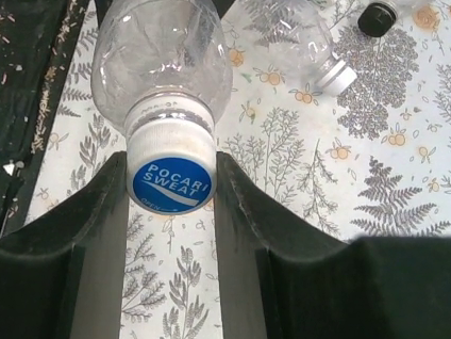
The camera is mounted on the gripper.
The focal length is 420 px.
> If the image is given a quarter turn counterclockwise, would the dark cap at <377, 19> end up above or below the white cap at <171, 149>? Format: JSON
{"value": "above"}
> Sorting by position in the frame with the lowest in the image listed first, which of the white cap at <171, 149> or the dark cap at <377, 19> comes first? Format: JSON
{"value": "the white cap"}
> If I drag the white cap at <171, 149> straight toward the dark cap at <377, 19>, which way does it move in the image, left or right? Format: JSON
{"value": "right"}
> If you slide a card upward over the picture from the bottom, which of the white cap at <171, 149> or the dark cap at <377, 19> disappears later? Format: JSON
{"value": "the dark cap"}
